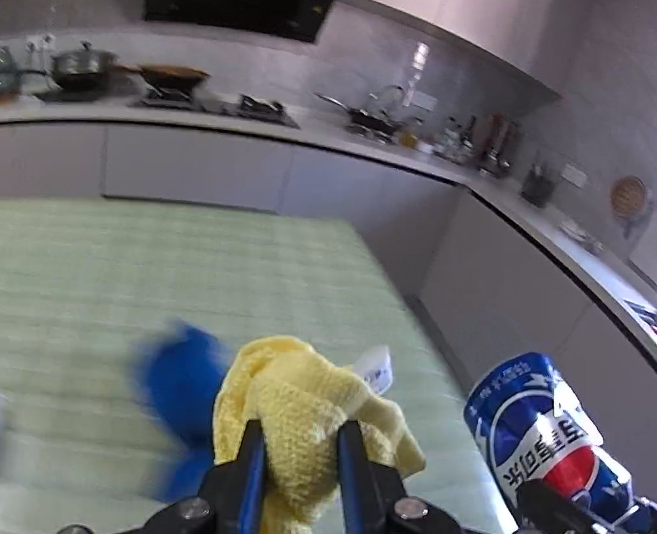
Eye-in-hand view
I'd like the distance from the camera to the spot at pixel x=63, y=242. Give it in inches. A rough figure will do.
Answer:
approximately 16 in
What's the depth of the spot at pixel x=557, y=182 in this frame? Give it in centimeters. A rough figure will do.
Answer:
approximately 192 cm
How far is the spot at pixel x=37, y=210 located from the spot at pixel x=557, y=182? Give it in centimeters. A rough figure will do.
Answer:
approximately 227 cm
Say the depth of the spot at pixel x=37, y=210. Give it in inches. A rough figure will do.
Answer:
approximately 17 in
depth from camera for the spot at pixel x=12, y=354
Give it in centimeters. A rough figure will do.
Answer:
approximately 24 cm
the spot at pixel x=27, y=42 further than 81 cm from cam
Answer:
yes
